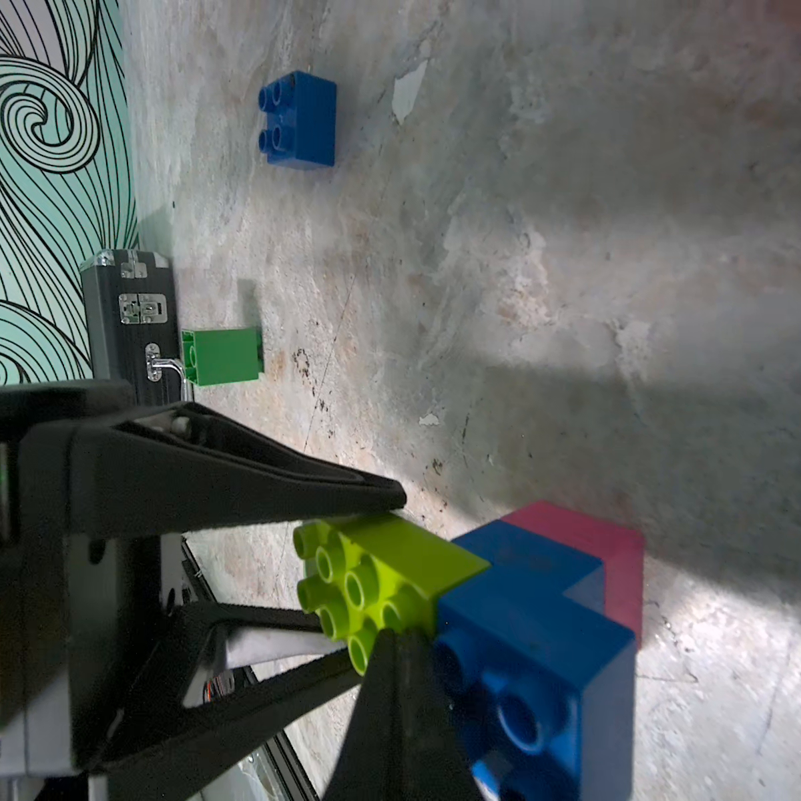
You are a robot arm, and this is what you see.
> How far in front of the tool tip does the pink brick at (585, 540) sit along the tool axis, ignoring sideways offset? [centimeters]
2.4 cm.
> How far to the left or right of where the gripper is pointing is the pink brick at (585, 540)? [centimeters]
4.8 cm right.
